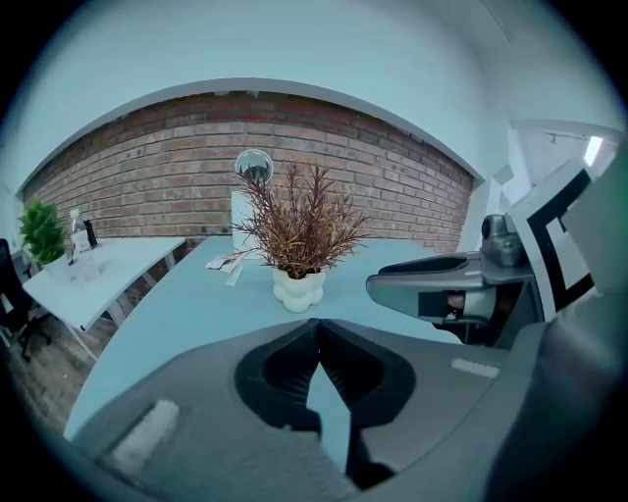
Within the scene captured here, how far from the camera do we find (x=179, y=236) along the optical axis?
22.73 inches

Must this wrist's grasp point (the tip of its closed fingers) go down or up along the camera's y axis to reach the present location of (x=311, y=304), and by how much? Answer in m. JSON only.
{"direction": "down", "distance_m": 0.061}

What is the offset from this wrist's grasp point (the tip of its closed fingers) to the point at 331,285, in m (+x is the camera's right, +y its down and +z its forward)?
(0.032, 0.042, 0.260)

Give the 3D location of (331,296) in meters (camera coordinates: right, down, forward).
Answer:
(0.036, 0.111, 0.328)

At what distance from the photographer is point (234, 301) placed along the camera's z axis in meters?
0.277

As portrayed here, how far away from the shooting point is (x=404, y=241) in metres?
0.842

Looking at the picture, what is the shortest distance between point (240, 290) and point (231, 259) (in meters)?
0.170

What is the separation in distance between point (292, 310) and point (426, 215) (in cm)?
112.5

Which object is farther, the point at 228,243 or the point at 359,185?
the point at 359,185

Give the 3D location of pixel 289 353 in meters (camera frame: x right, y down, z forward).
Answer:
(-0.014, 0.057, 0.069)

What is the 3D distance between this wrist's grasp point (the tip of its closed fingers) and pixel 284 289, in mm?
171

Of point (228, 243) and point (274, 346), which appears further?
point (228, 243)

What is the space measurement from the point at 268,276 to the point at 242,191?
25.6 cm

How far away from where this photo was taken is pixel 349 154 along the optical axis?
65.0 cm

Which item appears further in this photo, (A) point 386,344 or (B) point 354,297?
(B) point 354,297

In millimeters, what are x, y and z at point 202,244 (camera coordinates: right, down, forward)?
(-461, -15, 520)

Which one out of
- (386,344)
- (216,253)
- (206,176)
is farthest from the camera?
(206,176)

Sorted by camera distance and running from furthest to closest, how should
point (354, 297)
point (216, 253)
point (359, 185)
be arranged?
point (359, 185) > point (216, 253) > point (354, 297)

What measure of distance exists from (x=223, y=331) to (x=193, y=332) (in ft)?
0.176

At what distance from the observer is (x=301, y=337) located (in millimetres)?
80

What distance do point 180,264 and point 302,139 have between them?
685mm

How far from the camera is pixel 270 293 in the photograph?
318 mm

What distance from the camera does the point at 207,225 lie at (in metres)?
0.604

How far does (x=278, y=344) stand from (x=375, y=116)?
0.911 meters

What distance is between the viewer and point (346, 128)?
0.597 metres

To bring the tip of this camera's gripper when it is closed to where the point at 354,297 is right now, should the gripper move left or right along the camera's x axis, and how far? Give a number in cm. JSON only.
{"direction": "right", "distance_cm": 8.4}

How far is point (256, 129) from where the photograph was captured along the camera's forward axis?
512 millimetres
